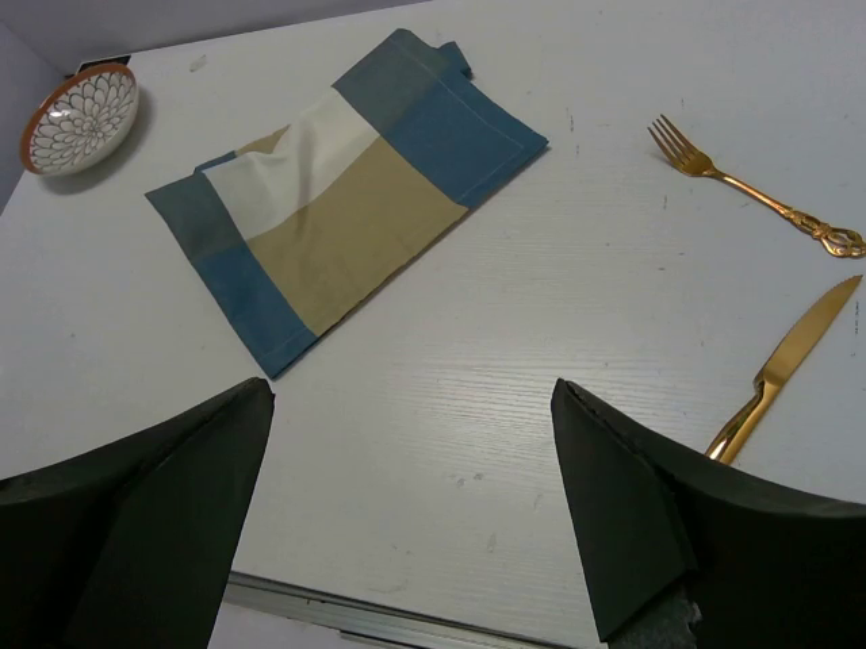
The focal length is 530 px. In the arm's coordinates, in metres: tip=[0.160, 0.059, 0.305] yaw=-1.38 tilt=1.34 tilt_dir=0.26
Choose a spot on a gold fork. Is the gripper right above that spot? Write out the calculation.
Gold fork: pixel (843, 242)
Spot straight below the gripper: (539, 511)
Gap right in the picture ≈ 0.255 m
Gap up in the picture ≈ 0.194 m
Picture right, in the arm's axes = (cos(yaw), sin(yaw)) = (cos(-1.38), sin(-1.38)) = (0.190, -0.982)
Picture up, in the arm's axes = (-sin(yaw), cos(yaw)) = (0.982, 0.190)
Move = gap right * picture right + gap up * picture up = 0.255 * (0.190, -0.982) + 0.194 * (0.982, 0.190) = (0.239, -0.214) m
Goal = tip + move = (0.160, 0.059) + (0.239, -0.214) = (0.399, -0.155) m
Distance to move = sqrt(0.239^2 + (-0.214)^2) = 0.321 m
Lined up (within 0.02 m)? 0.321 >= 0.02, so no
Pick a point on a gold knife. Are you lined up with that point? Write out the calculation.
Gold knife: pixel (809, 327)
Spot straight below the gripper: (539, 511)
Gap right in the picture ≈ 0.214 m
Gap up in the picture ≈ 0.126 m
Picture right, in the arm's axes = (cos(yaw), sin(yaw)) = (cos(-1.38), sin(-1.38)) = (0.190, -0.982)
Picture up, in the arm's axes = (-sin(yaw), cos(yaw)) = (0.982, 0.190)
Move = gap right * picture right + gap up * picture up = 0.214 * (0.190, -0.982) + 0.126 * (0.982, 0.190) = (0.164, -0.186) m
Goal = tip + move = (0.160, 0.059) + (0.164, -0.186) = (0.324, -0.127) m
Distance to move = sqrt(0.164^2 + (-0.186)^2) = 0.248 m
Lined up (within 0.02 m)? 0.248 >= 0.02, so no
